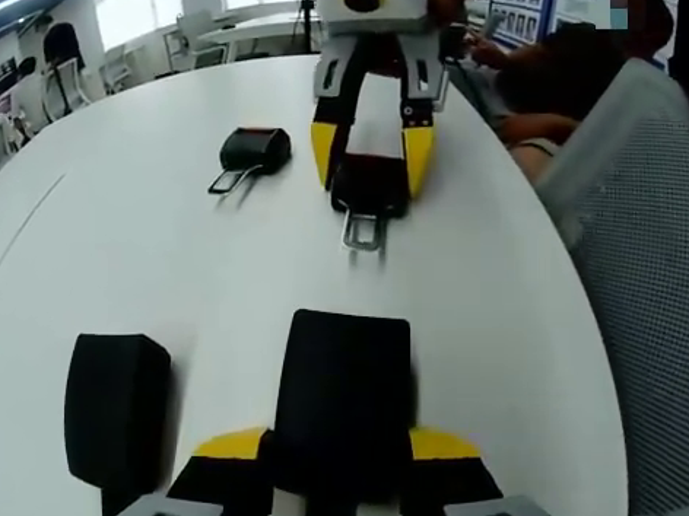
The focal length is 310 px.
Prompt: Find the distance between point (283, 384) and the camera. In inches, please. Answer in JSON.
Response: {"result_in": 4.1}

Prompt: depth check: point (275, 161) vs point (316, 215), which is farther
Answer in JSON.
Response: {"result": "point (275, 161)"}

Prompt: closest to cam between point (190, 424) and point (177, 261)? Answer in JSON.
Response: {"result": "point (190, 424)"}

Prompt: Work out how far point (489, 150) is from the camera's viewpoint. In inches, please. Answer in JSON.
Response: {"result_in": 11.0}

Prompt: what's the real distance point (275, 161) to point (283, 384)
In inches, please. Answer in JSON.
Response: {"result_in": 7.4}

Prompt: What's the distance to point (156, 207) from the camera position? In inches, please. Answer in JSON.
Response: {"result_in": 8.6}

